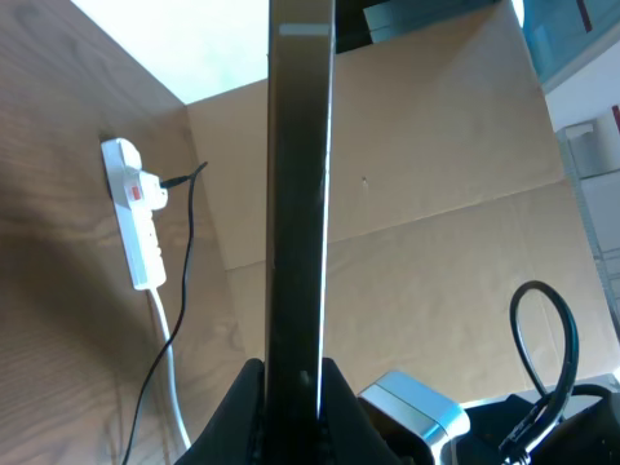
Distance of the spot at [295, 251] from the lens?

0.069m or so.

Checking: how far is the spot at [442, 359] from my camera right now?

Looks like 0.908m.

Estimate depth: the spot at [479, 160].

Roughly 0.906m from the viewpoint.

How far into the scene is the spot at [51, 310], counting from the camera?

Depth: 0.378m.

